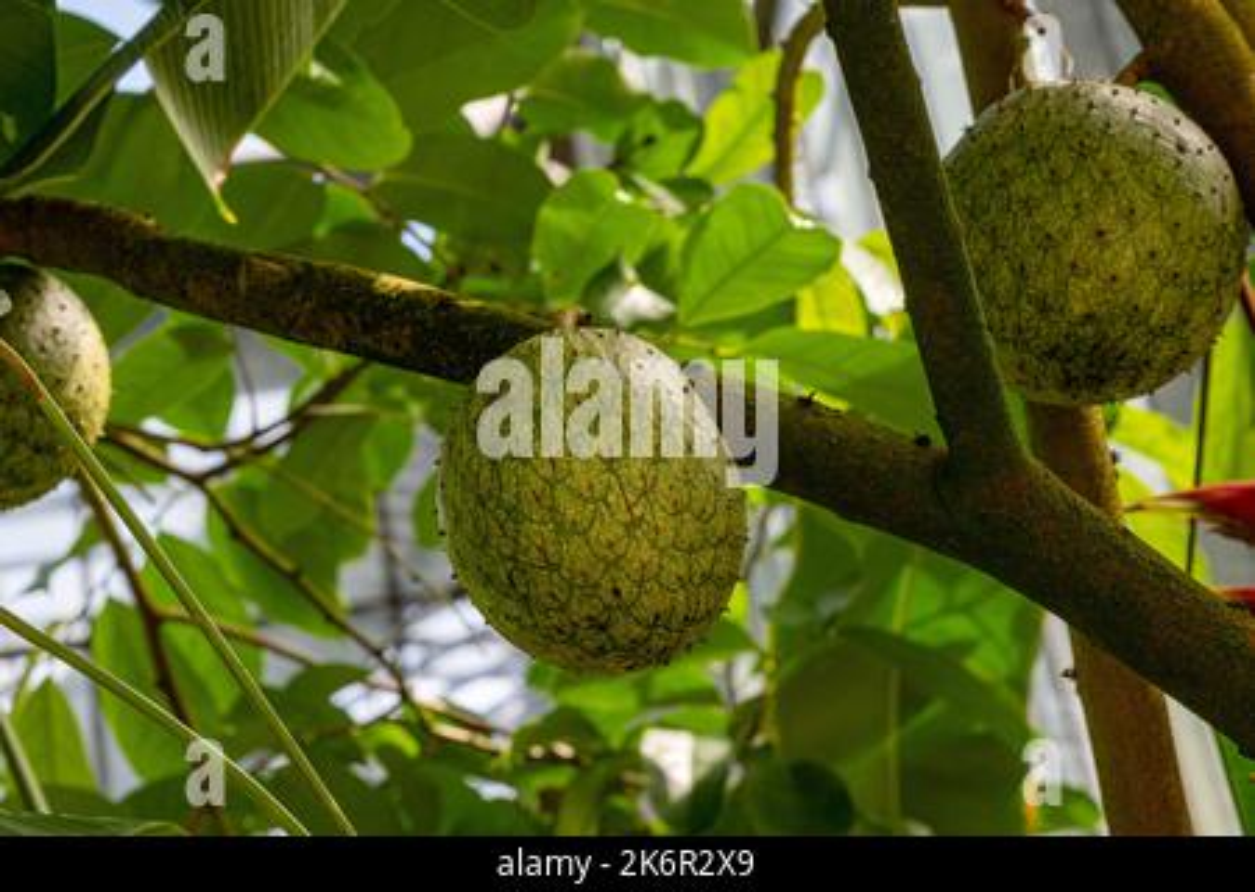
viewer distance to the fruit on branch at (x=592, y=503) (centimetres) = 112.0
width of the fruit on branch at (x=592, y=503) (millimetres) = 136
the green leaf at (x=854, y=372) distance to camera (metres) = 1.478
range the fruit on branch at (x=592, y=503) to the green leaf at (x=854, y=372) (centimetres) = 38.5
